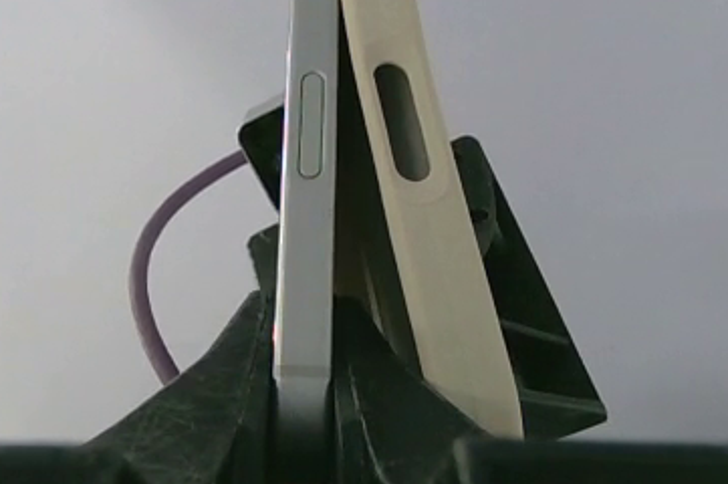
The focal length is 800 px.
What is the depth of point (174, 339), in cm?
76.7
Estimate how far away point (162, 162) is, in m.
0.754
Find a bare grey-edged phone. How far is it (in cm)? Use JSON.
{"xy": [309, 172], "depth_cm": 11.5}
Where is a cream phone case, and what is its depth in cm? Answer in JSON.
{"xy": [434, 247], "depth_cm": 11.2}
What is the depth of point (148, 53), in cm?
74.6
